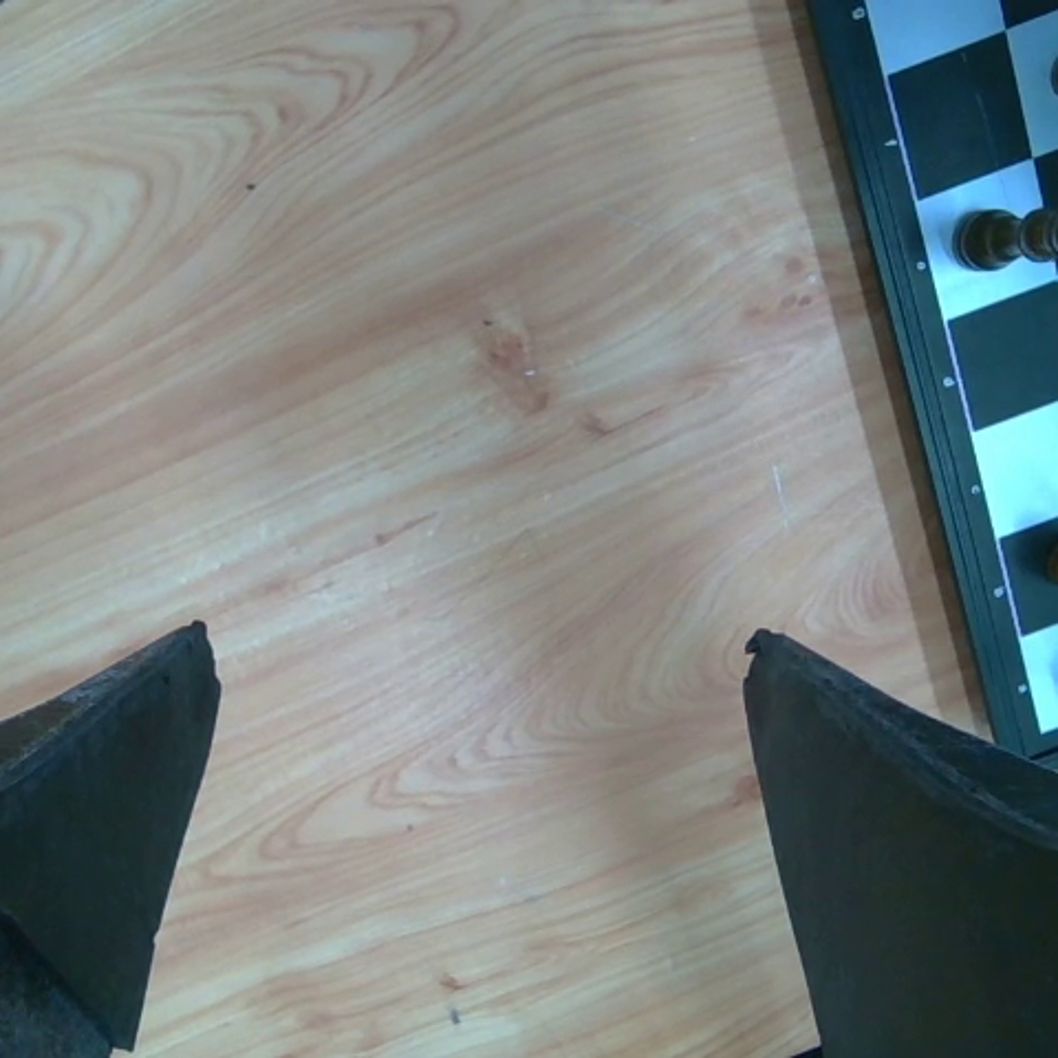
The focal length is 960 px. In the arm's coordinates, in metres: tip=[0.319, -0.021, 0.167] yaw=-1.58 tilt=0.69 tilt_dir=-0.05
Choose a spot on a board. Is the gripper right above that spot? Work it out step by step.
Board: at (1032, 386)
Spot straight below the gripper: (462, 495)
Gap right in the picture ≈ 0.172 m
Gap up in the picture ≈ 0.038 m
Picture right, in the arm's axes = (cos(yaw), sin(yaw)) = (cos(-1.58), sin(-1.58)) = (-0.009, -1.000)
Picture up, in the arm's axes = (-sin(yaw), cos(yaw)) = (1.000, -0.009)
Move = gap right · picture right + gap up · picture up = 0.172 · (-0.009, -1.000) + 0.038 · (1.000, -0.009) = (0.036, -0.172) m
New position = tip + move = (0.319, -0.021) + (0.036, -0.172) = (0.355, -0.193) m
Distance to move = √(0.036² + (-0.172)²) = 0.176 m
Lined up (within 0.02 m)? 0.176 ≥ 0.02, so no
